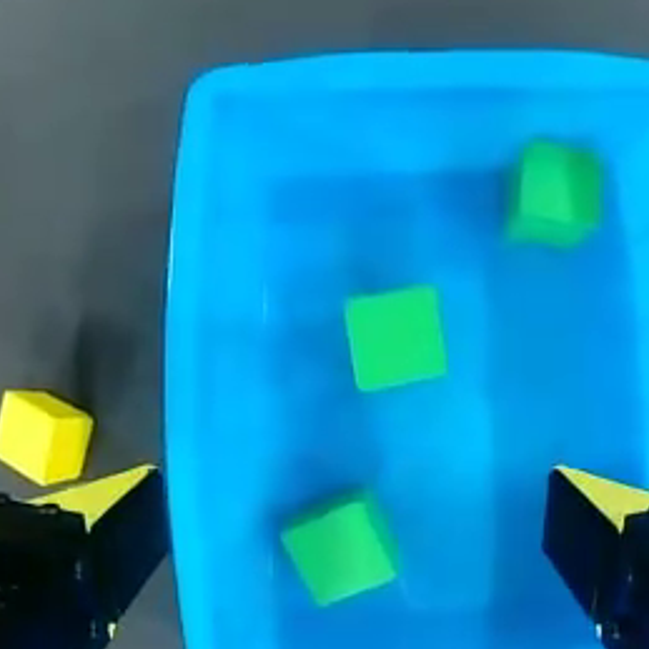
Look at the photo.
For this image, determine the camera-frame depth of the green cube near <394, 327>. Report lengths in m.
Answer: 0.170 m.
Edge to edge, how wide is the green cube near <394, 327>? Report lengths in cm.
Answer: 3.0 cm.
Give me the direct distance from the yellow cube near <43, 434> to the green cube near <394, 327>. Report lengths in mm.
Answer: 143 mm.
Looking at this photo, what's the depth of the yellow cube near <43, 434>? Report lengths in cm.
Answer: 17.2 cm.
